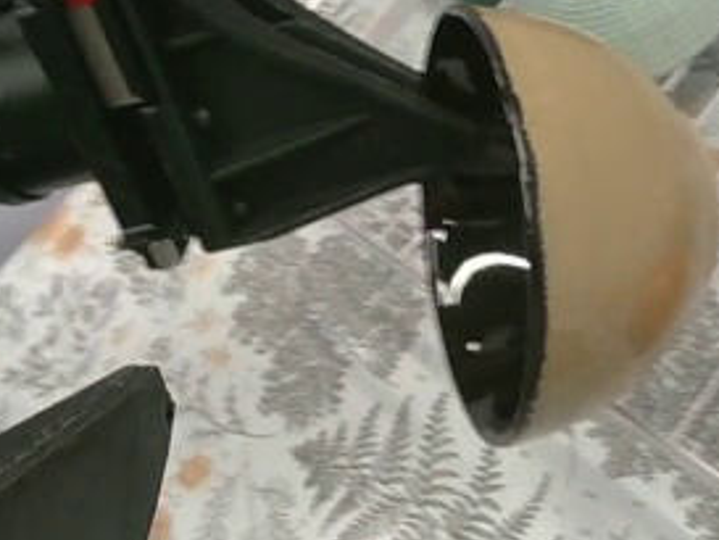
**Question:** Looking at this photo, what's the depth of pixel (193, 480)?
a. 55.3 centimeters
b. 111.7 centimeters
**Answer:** a. 55.3 centimeters

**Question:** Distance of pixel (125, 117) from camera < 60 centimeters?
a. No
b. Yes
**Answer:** b. Yes

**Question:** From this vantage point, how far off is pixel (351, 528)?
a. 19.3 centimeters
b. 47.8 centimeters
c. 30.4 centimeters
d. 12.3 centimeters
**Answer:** b. 47.8 centimeters

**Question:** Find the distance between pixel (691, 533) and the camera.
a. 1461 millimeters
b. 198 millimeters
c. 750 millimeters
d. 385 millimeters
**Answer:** d. 385 millimeters

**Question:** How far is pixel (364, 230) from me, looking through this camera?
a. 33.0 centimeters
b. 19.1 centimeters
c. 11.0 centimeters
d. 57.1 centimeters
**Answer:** d. 57.1 centimeters

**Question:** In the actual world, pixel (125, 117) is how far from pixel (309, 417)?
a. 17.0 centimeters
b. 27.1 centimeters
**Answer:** b. 27.1 centimeters

